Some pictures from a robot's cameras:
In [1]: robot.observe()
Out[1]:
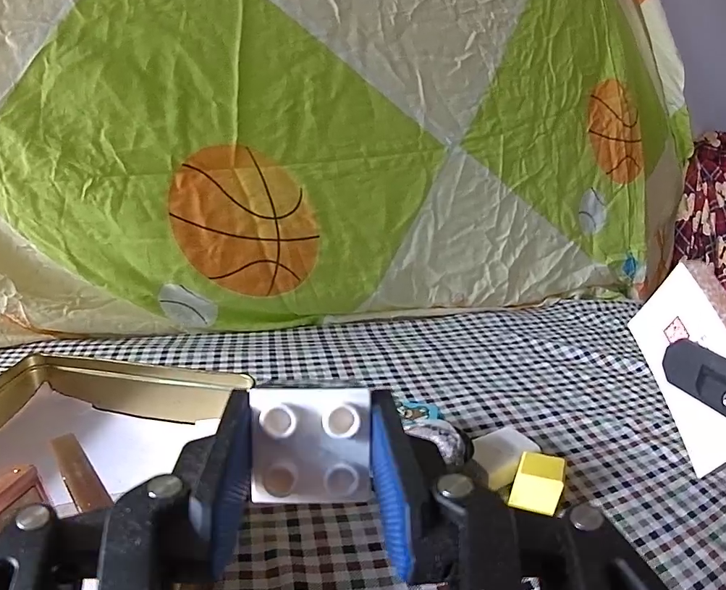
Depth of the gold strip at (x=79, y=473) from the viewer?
The range from the camera to the gold strip at (x=79, y=473) is 16.3 centimetres.
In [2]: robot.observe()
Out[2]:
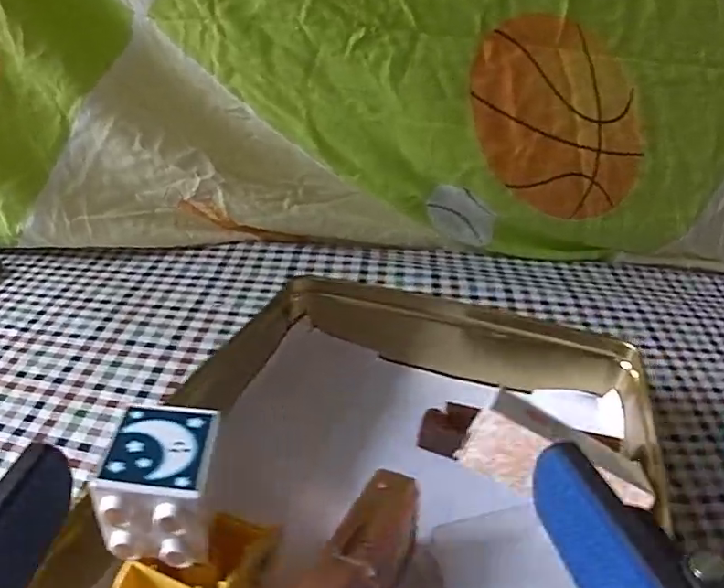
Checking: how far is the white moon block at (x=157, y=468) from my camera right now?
The white moon block at (x=157, y=468) has a depth from the camera of 14.3 centimetres.
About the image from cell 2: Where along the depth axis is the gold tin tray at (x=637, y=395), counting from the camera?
The distance from the camera to the gold tin tray at (x=637, y=395) is 24.5 centimetres.
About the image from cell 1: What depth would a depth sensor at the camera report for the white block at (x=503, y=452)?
The camera's distance to the white block at (x=503, y=452) comes out to 25.9 centimetres.
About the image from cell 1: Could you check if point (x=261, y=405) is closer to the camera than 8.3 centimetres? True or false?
false
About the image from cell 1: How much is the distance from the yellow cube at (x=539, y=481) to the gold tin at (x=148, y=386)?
Measured in 3D, the distance from the yellow cube at (x=539, y=481) to the gold tin at (x=148, y=386) is 26.9 centimetres.
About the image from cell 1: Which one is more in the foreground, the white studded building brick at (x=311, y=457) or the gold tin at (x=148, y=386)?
When the white studded building brick at (x=311, y=457) and the gold tin at (x=148, y=386) are compared by distance to the camera, the closer is the white studded building brick.
